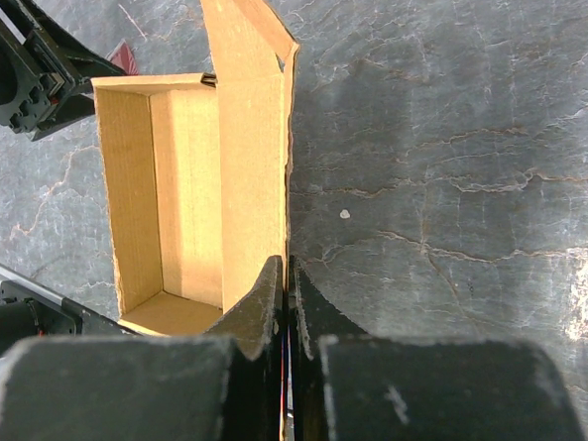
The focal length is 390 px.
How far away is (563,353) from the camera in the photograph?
0.199 m

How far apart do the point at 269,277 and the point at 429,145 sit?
0.520ft

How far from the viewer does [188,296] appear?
1.049 feet

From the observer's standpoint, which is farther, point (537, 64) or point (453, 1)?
point (453, 1)

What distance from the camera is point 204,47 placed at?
13.20 inches

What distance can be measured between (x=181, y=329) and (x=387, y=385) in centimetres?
27.3

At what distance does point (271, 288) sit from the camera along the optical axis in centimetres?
10.9

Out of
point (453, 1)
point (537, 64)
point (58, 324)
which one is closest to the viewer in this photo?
point (537, 64)

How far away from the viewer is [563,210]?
7.83 inches

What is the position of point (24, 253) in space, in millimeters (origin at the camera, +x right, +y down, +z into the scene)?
(-368, 45, 520)

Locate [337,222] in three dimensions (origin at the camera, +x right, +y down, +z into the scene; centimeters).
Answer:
(3.0, 0.1, 26.7)

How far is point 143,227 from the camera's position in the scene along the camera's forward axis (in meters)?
0.299

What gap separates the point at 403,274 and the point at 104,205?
327 mm

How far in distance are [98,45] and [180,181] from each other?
0.244 meters

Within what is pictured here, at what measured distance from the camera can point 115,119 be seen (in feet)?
0.863

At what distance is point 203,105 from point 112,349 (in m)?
0.251

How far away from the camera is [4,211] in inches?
21.71

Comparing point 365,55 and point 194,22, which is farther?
point 194,22

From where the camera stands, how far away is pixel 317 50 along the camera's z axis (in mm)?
275

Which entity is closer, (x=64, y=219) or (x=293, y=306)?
(x=293, y=306)

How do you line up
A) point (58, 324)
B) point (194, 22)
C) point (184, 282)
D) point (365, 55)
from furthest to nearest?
1. point (58, 324)
2. point (194, 22)
3. point (184, 282)
4. point (365, 55)

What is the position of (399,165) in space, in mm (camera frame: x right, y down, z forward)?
(66, -34, 244)

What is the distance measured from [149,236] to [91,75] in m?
0.162
